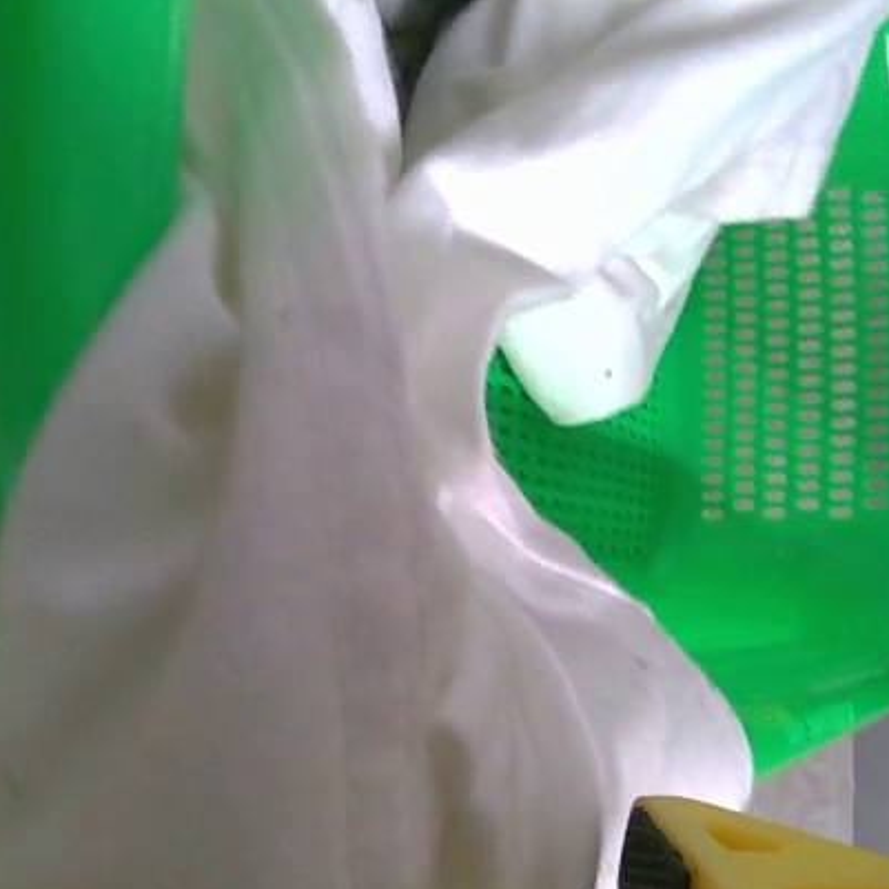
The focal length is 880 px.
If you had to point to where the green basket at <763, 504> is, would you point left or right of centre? right
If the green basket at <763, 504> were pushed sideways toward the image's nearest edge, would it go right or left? right
